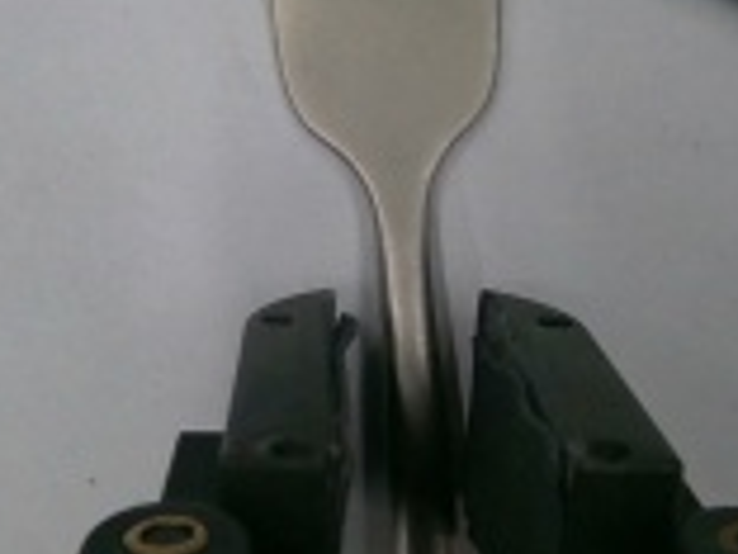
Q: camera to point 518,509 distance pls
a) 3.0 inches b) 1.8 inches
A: a)
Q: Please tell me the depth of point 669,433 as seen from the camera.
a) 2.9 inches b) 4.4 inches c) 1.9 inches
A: b)
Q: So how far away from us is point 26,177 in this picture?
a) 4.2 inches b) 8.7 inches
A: a)
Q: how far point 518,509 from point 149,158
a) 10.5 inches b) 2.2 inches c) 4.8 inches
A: b)
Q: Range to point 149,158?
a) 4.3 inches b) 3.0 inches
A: a)
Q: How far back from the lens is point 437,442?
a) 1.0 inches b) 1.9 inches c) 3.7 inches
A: c)
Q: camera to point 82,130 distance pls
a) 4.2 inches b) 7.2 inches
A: a)
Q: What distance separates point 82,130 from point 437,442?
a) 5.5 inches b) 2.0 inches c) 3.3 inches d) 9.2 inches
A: b)
